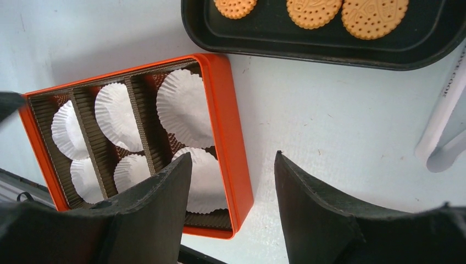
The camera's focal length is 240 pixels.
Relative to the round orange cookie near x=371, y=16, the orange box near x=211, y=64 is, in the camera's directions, 13.5 centimeters to the left, 3.1 centimeters down and 3.1 centimeters forward.
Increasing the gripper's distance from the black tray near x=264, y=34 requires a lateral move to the left.
